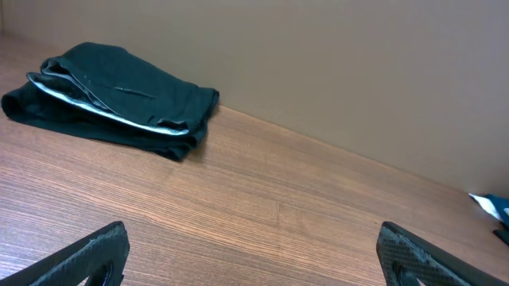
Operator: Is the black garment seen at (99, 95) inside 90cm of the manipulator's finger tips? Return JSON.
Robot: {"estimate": true}
